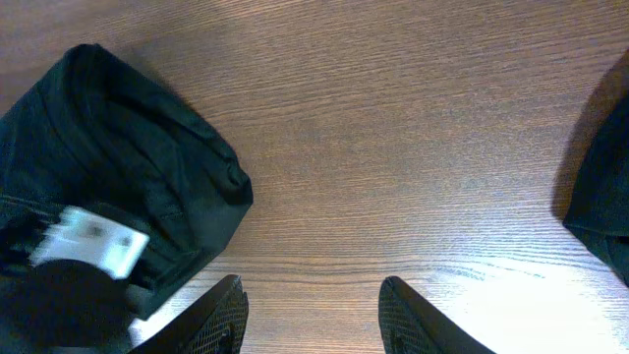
the black fabric located at [108, 144] lateral position vs fingertips:
left by 19cm
the black fabric located at [108, 144] ahead of fingertips along the tool axis:
20cm
